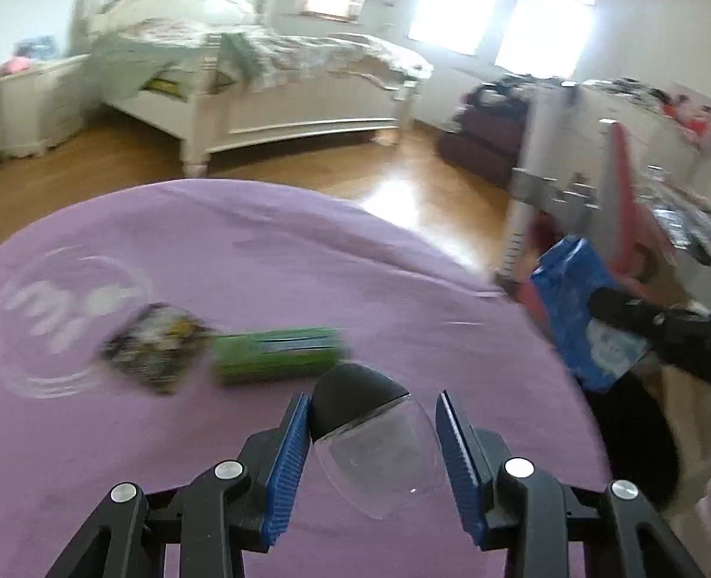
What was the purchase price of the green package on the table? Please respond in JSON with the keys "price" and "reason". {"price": null, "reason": "The purchase price cannot be determined from the photo."}
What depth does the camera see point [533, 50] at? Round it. Roughly 2.5 m.
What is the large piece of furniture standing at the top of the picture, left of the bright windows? A white bed
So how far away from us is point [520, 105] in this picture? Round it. Roughly 2.3 m.
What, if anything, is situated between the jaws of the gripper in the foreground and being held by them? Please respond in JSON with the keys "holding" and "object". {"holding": true, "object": "a rounded object that is partly black and partly clear"}
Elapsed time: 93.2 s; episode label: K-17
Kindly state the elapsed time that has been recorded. 93.2 s
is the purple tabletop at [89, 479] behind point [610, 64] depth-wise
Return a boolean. False
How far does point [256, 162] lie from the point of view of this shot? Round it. Roughly 1.8 m.
